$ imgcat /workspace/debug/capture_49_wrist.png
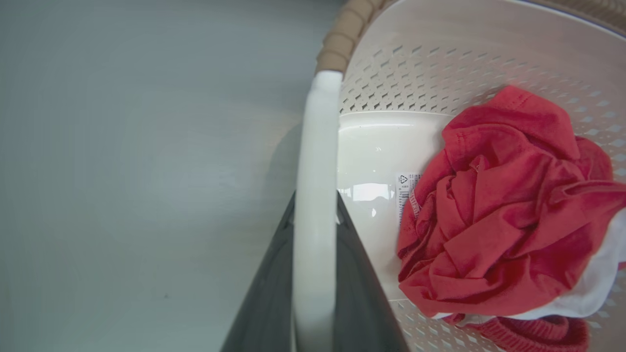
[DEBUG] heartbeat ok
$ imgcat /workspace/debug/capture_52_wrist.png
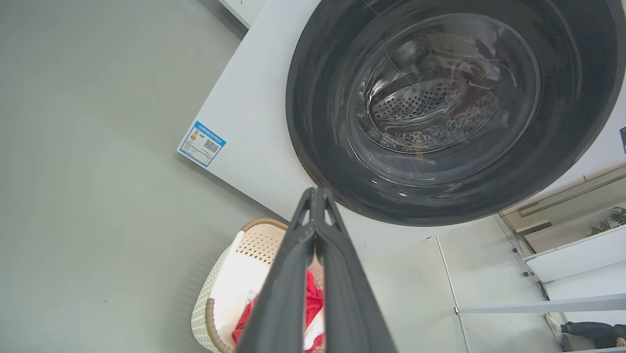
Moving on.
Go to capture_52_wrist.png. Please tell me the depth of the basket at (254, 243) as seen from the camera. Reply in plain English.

Somewhere near 20.1 inches.

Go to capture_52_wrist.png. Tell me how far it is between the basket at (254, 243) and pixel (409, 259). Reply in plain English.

Around 32.9 inches, point to point.

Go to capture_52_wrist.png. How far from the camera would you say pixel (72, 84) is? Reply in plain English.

18.1 inches.

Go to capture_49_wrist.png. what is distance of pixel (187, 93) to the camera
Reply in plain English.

Roughly 7.7 inches from the viewpoint.

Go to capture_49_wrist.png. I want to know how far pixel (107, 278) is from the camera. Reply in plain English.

7.2 inches.

